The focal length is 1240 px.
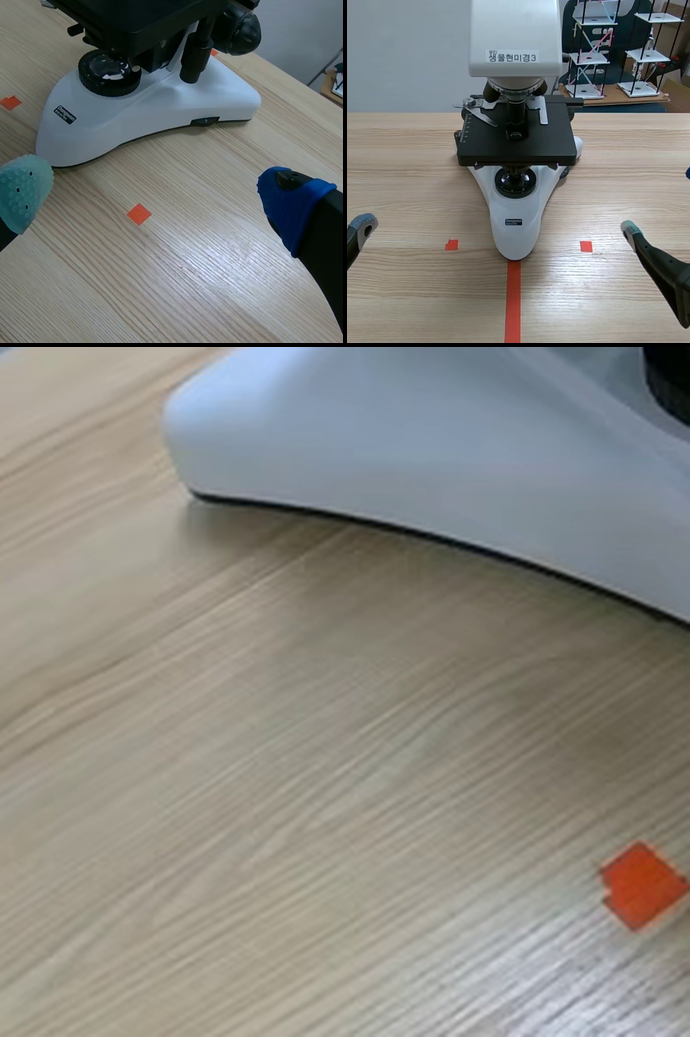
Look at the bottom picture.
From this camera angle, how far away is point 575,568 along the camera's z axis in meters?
0.369

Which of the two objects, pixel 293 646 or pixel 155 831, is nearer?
pixel 155 831

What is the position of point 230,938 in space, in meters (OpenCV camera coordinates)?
(-0.031, 0.067, 0.339)

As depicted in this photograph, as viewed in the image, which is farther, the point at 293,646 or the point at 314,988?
the point at 293,646

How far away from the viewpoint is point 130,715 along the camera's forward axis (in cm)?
40.0

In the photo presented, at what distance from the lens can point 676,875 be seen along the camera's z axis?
31.9 centimetres

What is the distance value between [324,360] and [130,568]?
10.5 centimetres

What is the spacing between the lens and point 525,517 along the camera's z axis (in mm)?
367

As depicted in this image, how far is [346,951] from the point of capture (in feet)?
1.080

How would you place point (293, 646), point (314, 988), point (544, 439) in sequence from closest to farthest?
1. point (314, 988)
2. point (544, 439)
3. point (293, 646)

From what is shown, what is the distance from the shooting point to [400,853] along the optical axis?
34.3 cm

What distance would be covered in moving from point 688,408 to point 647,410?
15 mm

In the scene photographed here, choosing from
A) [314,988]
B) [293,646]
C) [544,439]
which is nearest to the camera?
[314,988]

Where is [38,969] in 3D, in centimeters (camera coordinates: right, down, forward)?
(-8.5, 7.7, 34.7)

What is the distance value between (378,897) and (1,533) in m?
0.231

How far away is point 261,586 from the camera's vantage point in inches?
16.67

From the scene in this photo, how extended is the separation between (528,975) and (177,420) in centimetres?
22.6

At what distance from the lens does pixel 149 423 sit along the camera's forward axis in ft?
1.640

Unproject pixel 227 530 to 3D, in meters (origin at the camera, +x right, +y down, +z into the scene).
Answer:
(-0.043, -0.059, 0.447)

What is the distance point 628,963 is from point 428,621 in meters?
0.133

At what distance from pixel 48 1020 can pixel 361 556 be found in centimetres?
18.1

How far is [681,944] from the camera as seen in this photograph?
30.7 centimetres
